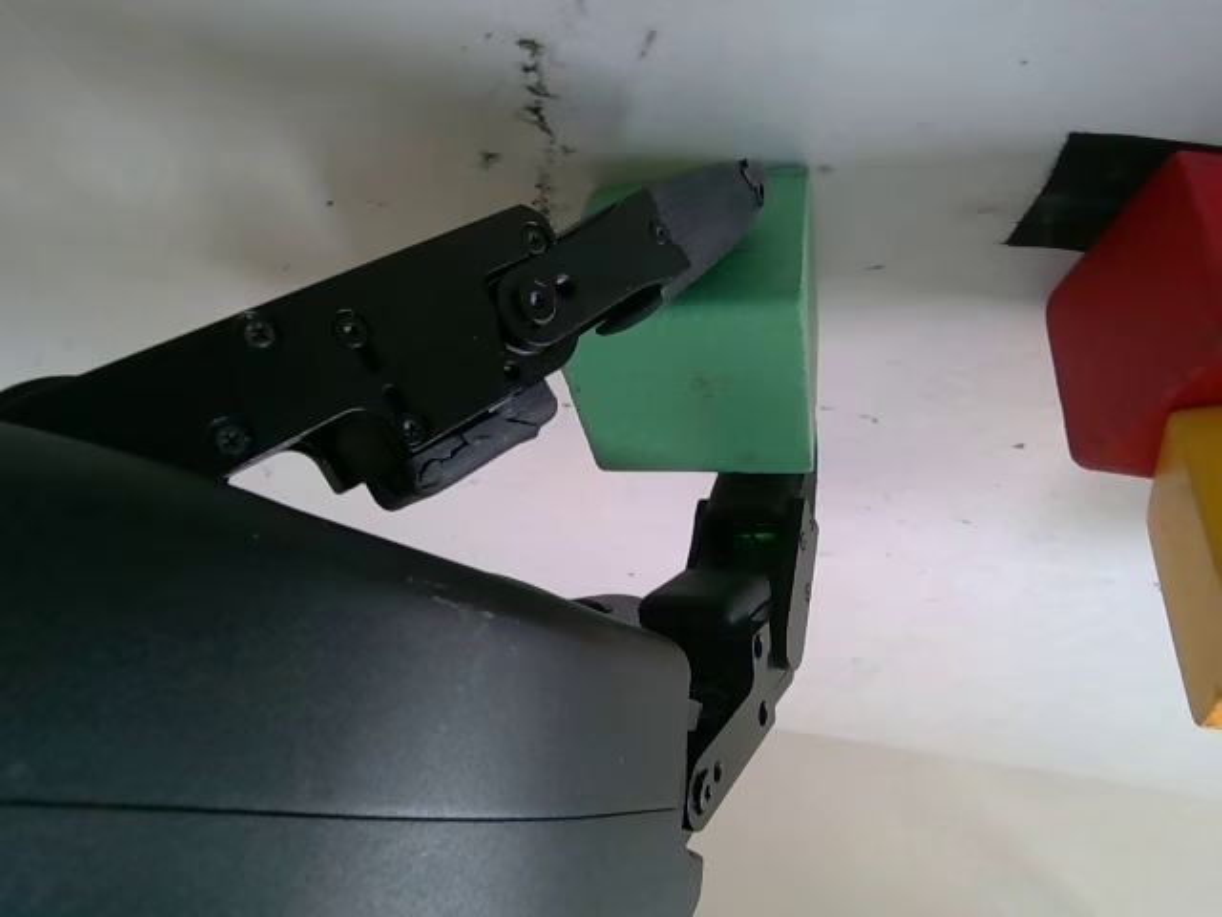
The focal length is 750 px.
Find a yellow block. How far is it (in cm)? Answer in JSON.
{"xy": [1186, 497], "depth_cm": 12.9}
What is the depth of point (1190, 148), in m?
0.142
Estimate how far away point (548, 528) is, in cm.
34.3
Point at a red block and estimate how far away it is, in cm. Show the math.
Position in the image: (1135, 314)
Edges: (1135, 197), (1135, 474)
Apparent size = 474 − 197 = 277 px
Actual size ≈ 5.6 cm
Depth = focal length × actual size / apparent size = 750 × 5.6 / 277 = 15.2 cm
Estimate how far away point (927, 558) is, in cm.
31.4
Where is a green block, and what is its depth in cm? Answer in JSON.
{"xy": [707, 402], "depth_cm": 14.7}
